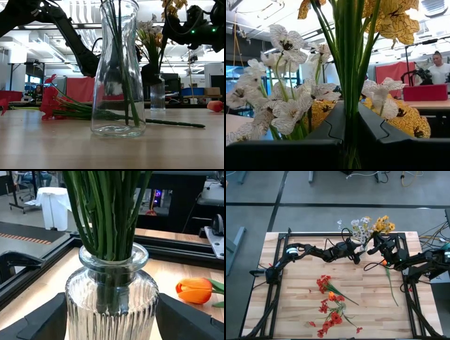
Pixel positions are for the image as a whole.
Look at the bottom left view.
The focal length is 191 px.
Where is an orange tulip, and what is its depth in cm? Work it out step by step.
Pixel: (193, 290)
Edge pixels: (194, 277), (194, 303)
Size in the image = 303 − 277 = 26 px
Real size ≈ 3.5 cm
Depth = focal length × real size ÷ size in the image = 191 × 3.5 ÷ 26 = 25.7 cm
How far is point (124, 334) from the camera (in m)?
0.097
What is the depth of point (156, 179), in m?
0.630
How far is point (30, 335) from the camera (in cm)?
6.1
